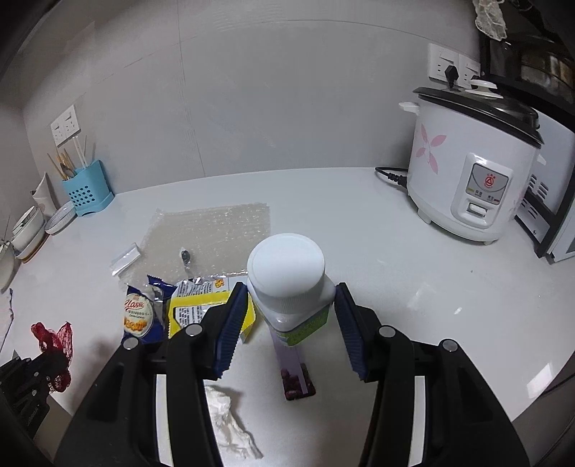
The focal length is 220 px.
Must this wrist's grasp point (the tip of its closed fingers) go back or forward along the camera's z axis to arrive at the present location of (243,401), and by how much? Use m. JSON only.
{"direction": "forward", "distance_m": 0.023}

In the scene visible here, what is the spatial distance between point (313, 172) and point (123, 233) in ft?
1.388

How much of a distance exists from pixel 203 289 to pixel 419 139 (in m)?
0.357

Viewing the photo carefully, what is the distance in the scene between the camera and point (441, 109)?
20.3 cm

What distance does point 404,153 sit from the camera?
1.454 ft

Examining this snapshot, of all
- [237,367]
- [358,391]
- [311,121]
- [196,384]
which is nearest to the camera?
[196,384]

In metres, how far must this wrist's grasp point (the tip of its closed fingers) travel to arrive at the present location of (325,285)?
0.026

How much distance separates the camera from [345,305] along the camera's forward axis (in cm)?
9.7

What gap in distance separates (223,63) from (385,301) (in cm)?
47.8

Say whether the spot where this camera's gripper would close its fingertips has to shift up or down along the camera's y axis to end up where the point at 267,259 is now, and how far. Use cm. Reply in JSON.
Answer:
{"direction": "up", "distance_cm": 2.5}

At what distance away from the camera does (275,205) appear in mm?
377

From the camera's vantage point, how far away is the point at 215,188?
1.458ft

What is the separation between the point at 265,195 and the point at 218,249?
14.9 cm

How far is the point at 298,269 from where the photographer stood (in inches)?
3.77

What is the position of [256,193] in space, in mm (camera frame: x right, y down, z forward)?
(-70, -78, 413)

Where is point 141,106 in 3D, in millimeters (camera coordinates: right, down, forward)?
(-344, -289, 350)

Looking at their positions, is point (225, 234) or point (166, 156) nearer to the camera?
point (225, 234)

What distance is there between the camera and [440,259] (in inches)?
10.23

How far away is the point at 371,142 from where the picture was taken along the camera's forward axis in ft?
1.417

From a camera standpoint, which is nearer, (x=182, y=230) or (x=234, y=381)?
(x=234, y=381)

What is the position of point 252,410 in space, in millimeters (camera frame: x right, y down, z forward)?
(-36, 154, 146)

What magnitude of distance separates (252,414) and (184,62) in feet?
1.828

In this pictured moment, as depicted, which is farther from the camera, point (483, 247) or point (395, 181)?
point (395, 181)

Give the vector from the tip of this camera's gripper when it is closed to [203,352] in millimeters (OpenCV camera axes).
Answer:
(-33, 6, -63)

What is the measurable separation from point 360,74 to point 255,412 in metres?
0.532

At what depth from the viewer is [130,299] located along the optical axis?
0.187m

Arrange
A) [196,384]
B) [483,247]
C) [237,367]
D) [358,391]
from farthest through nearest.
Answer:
[483,247] → [237,367] → [358,391] → [196,384]
